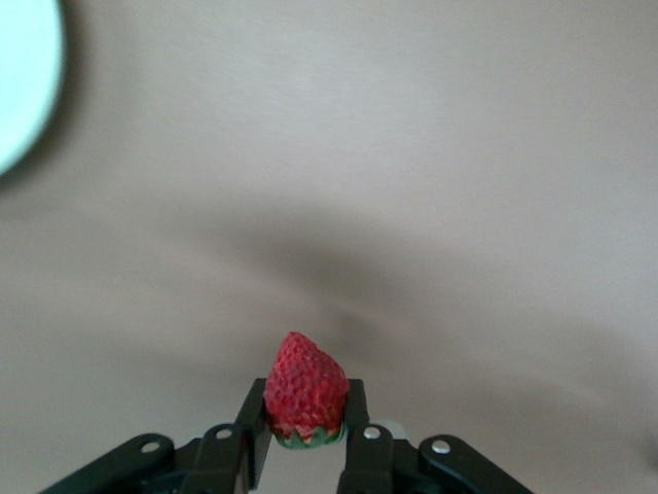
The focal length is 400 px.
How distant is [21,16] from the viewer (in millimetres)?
227

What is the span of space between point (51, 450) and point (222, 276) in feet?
0.632

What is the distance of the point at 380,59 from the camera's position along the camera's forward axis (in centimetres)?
24.1

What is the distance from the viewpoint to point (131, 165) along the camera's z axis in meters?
0.252

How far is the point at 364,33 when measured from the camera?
0.780ft

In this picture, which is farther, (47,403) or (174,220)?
(47,403)

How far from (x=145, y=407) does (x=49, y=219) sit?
14.7cm

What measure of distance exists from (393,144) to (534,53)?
10.1 cm

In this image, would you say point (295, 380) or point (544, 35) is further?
point (544, 35)

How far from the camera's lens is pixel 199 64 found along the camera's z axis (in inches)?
9.44

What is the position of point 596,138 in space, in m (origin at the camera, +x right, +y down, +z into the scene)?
(0.169, -0.072, 0.253)

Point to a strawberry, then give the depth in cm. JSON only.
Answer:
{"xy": [305, 392], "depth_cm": 13.3}

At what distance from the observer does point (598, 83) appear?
246 mm

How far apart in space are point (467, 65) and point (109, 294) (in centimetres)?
27.7

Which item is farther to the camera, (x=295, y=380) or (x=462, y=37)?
(x=462, y=37)

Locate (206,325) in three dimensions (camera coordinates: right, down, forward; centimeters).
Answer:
(-8.8, 5.2, 27.7)

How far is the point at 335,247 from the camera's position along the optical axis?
26.6cm

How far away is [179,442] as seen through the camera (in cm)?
29.7
